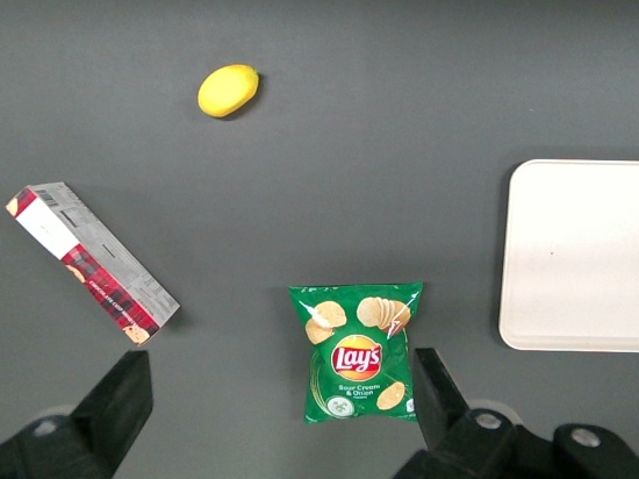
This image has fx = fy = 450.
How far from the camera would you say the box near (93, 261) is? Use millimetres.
536 mm.
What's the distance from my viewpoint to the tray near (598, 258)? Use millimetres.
610 mm.
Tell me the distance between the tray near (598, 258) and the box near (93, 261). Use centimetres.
65.6 cm.
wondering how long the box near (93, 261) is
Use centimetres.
23.0 cm.
